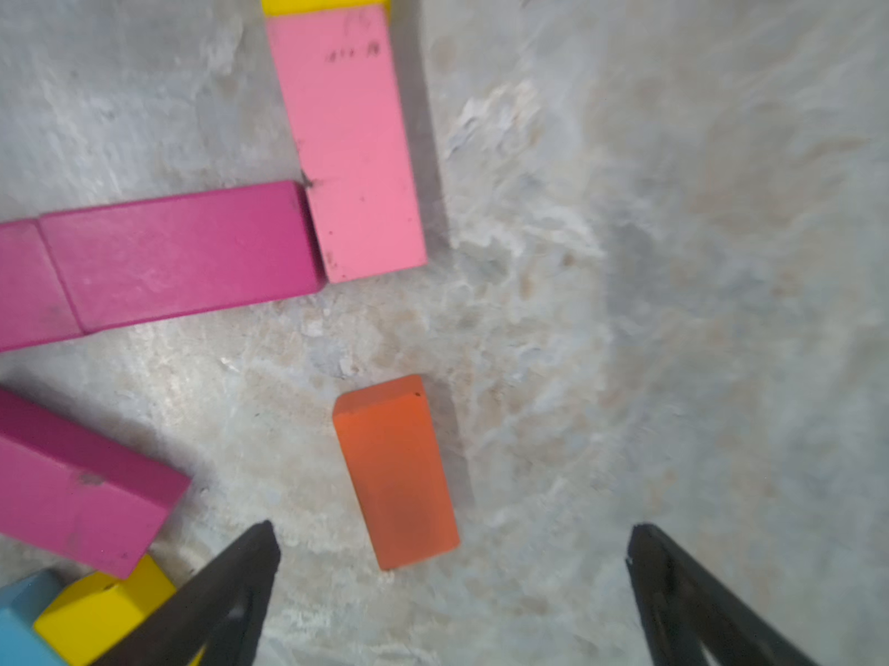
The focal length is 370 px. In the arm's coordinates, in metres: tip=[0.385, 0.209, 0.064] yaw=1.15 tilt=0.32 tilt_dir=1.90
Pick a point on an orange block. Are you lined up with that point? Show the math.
Orange block: pixel (395, 473)
Going straight down, the gripper lands at: (440, 471)
Gap right in the picture ~ -0.015 m
Gap up in the picture ~ 0.001 m
Picture right, in the arm's axes = (cos(yaw), sin(yaw)) = (cos(1.15), sin(1.15)) = (0.408, 0.913)
Picture up, in the arm's axes = (-sin(yaw), cos(yaw)) = (-0.913, 0.408)
Move = gap right * picture right + gap up * picture up = -0.015 * (0.408, 0.913) + 0.001 * (-0.913, 0.408) = (-0.007, -0.013) m
Goal = tip + move = (0.385, 0.209) + (-0.007, -0.013) = (0.378, 0.196) m
Distance to move = sqrt((-0.007)**2 + (-0.013)**2) = 0.015 m
Lined up (within 0.02 m)? 0.015 < 0.02, so yes
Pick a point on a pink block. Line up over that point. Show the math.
Pink block: pixel (348, 145)
Going straight down, the gripper lands at: (440, 471)
Gap right in the picture ~ -0.022 m
Gap up in the picture ~ 0.092 m
Picture right, in the arm's axes = (cos(yaw), sin(yaw)) = (cos(1.15), sin(1.15)) = (0.408, 0.913)
Picture up, in the arm's axes = (-sin(yaw), cos(yaw)) = (-0.913, 0.408)
Move = gap right * picture right + gap up * picture up = -0.022 * (0.408, 0.913) + 0.092 * (-0.913, 0.408) = (-0.093, 0.017) m
Goal = tip + move = (0.385, 0.209) + (-0.093, 0.017) = (0.292, 0.226) m
Distance to move = sqrt((-0.093)**2 + 0.017**2) = 0.095 m
Lined up before moving (within 0.02 m)? 0.095 >= 0.02, so no
